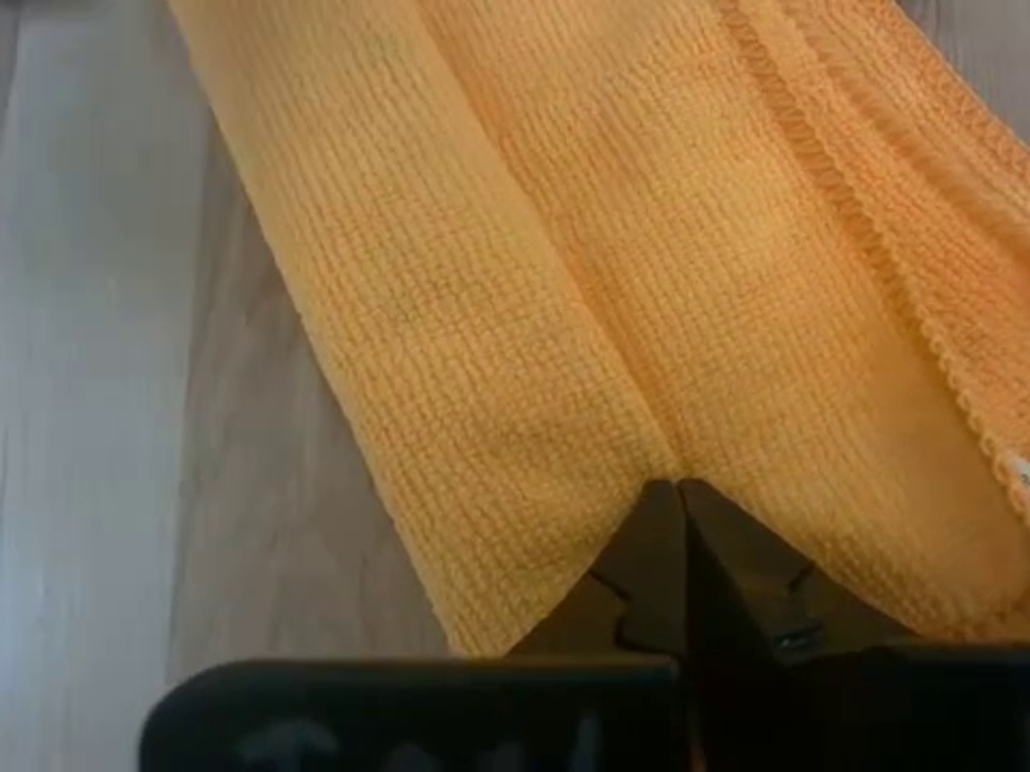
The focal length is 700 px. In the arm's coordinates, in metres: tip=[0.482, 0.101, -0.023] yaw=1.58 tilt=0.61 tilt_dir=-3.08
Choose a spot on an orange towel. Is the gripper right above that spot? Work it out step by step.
Orange towel: pixel (730, 281)
Where the gripper would land: (668, 507)
Error right in the image ≈ 0.010 m
Error up in the image ≈ 0.036 m
Image right, in the arm's axes = (cos(yaw), sin(yaw)) = (cos(1.58), sin(1.58)) = (-0.009, 1.000)
Image up, in the arm's axes = (-sin(yaw), cos(yaw)) = (-1.000, -0.009)
Move = error right × image right + error up × image up = 0.010 × (-0.009, 1.000) + 0.036 × (-1.000, -0.009) = (-0.036, 0.010) m
New position = tip + move = (0.482, 0.101) + (-0.036, 0.010) = (0.446, 0.111) m
Distance to move = √((-0.036)² + 0.010²) = 0.037 m
Lined up (within 0.02 m)? 0.037 ≥ 0.02, so no
